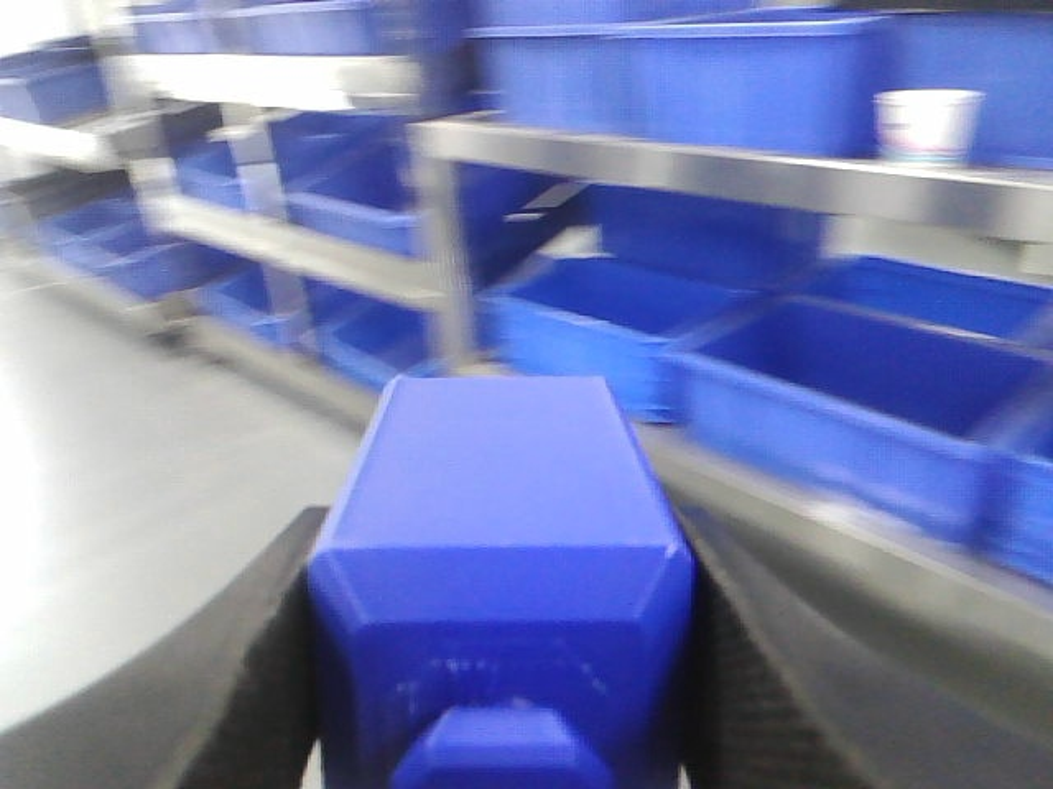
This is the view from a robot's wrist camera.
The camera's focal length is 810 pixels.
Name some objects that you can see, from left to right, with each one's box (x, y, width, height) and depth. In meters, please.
- blue plastic bin: [0, 54, 109, 69]; 2.827 m
- blue plastic bin: [174, 141, 73, 69]; 2.418 m
- blue plastic bin: [194, 265, 115, 83]; 2.347 m
- metal shelf rack: [415, 115, 638, 628]; 1.303 m
- blue plastic bin: [471, 25, 172, 110]; 1.297 m
- blue plastic bin: [482, 256, 263, 166]; 1.809 m
- blue plastic bin: [622, 8, 268, 148]; 1.002 m
- white cup: [875, 89, 109, 77]; 0.920 m
- blue plastic bin: [984, 388, 69, 197]; 1.037 m

